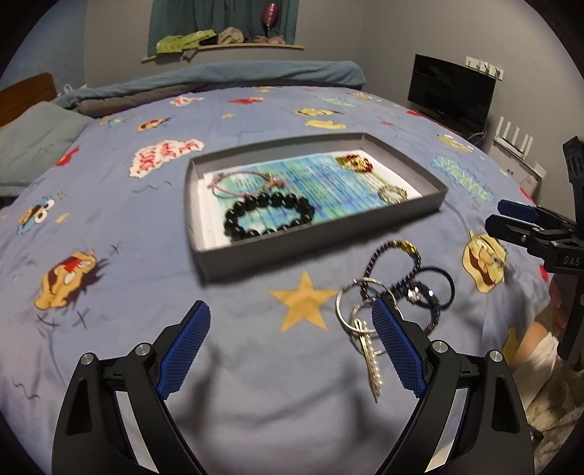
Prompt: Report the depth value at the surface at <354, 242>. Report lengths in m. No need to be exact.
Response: It's about 0.21 m away.

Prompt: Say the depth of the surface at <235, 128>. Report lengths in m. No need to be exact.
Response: I'd estimate 0.45 m.

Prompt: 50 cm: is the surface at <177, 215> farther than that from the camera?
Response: nope

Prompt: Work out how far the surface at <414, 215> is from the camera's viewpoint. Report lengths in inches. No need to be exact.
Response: Maybe 9 in.

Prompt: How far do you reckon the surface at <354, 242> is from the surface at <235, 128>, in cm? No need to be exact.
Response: About 40 cm apart.

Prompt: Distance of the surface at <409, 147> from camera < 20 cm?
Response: nope

